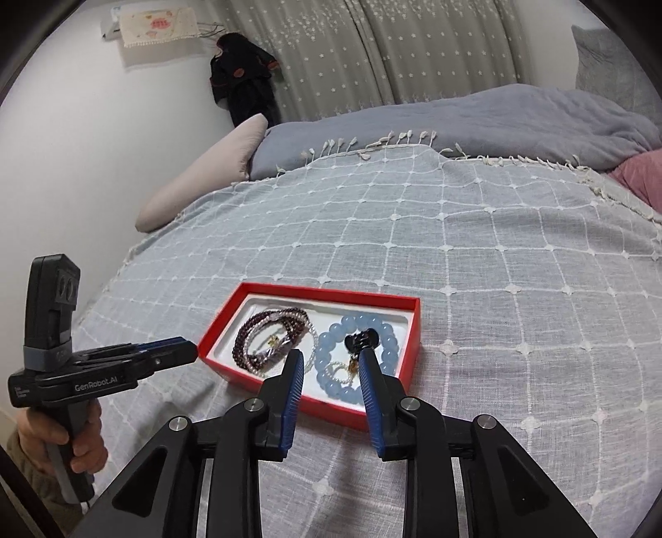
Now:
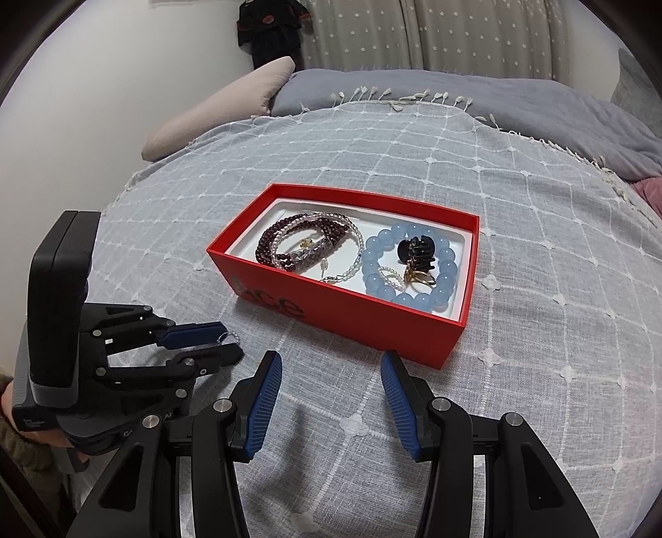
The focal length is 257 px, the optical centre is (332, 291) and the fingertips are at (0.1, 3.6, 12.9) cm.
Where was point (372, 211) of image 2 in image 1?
[326, 304]
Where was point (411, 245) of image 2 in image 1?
[354, 340]
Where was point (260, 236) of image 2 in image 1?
[236, 335]
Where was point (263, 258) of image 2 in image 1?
[239, 357]
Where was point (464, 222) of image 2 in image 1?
[407, 304]
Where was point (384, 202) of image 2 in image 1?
[334, 295]
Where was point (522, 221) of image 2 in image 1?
[486, 268]
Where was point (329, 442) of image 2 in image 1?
[306, 500]
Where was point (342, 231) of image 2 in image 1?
[300, 328]
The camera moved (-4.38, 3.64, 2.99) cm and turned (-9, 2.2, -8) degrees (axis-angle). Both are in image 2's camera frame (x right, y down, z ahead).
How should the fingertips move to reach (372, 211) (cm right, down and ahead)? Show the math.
Match in image 1: (326, 304)
Lens distortion: small
With the camera's turn undone = (326, 304) rotated by (9, -2.2, 8) degrees = (317, 262)
Parallax in x = 317 - 372 = -55 px
Pixels from centre = 317 - 332 = -15 px
Depth = (focal length · move right - pixels from centre · move ahead) / parallax = (257 · (-4.38) - (-15) · 2.99) / (-55) = (-1125.66 - (-44.85)) / (-55) = -1080.81 / (-55) = 19.7 cm
Right of the camera ≈ 3.3 cm
Down from the camera ≈ -6.4 cm
From the fingertips = (right, down, depth) - fingertips = (3.3, -6.4, 19.7) - (0.1, 3.6, 12.9) = (3.2, -10.0, 6.8) cm
If I closed now, would that point be between the fingertips? no
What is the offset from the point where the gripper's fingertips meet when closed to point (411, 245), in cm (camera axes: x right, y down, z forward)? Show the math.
Match in image 1: (354, 340)
Lens distortion: small
With the camera's turn undone = (354, 340) rotated by (9, -2.2, 8) degrees = (340, 301)
Parallax in x = 340 - 411 = -71 px
Pixels from centre = 340 - 332 = 8 px
Depth = (focal length · move right - pixels from centre · move ahead) / parallax = (257 · (-4.38) - 8 · 2.99) / (-71) = (-1125.66 - 23.92) / (-71) = -1149.58 / (-71) = 16.2 cm
Right of the camera ≈ 5.2 cm
Down from the camera ≈ -3.1 cm
From the fingertips = (right, down, depth) - fingertips = (5.2, -3.1, 16.2) - (0.1, 3.6, 12.9) = (5.1, -6.7, 3.3) cm
If I closed now, would that point be between the fingertips? no
